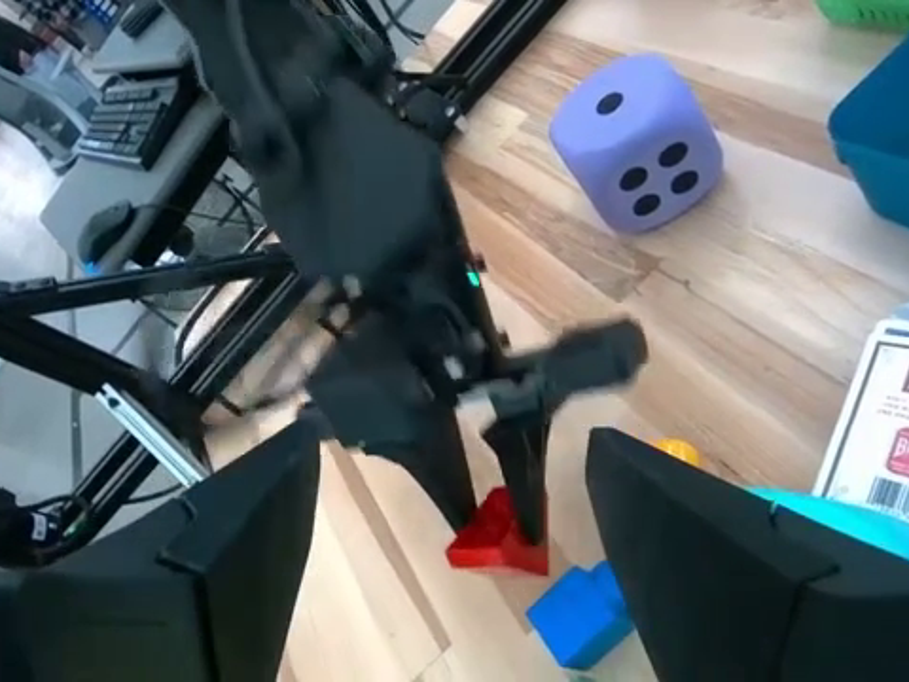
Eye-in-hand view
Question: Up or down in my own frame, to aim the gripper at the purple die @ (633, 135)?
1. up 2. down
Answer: 1

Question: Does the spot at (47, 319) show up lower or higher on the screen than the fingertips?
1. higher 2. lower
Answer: 1

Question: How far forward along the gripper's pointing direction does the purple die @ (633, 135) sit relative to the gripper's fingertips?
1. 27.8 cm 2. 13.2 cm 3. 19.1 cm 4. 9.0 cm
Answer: 1

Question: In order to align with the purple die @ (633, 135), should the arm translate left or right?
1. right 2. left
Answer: 1

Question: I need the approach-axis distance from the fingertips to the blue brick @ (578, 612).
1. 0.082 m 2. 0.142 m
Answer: 2

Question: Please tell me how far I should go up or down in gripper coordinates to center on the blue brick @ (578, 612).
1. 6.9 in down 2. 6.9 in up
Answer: 1

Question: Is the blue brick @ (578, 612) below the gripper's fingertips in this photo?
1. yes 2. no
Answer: 1

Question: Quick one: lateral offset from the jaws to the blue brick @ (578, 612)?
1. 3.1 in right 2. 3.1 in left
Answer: 1

